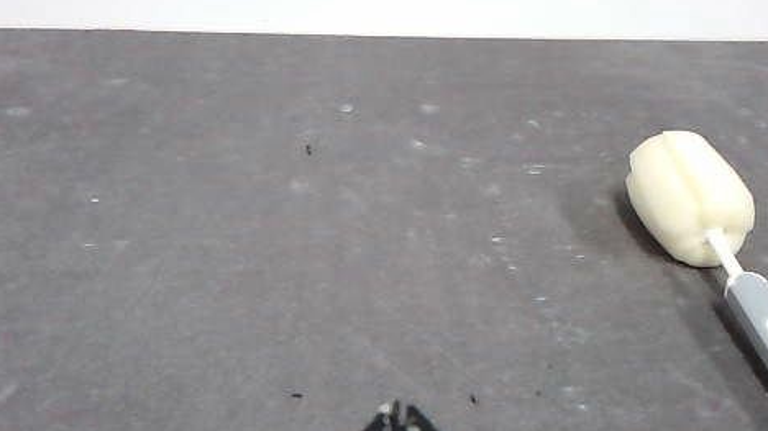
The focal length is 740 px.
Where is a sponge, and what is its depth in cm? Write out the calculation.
Pixel: (685, 190)
Edge pixels: (641, 143), (736, 252)
Size in pixels = sqrt((736 - 641)^2 + (252 - 143)^2) = 145 px
Physical size: about 8.2 cm
Distance = focal length * physical size / size in pixels = 740 * 8.2 / 145 = 41.8 cm
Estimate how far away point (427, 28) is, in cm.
73.1
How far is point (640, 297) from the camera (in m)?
0.38
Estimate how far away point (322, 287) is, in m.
0.37
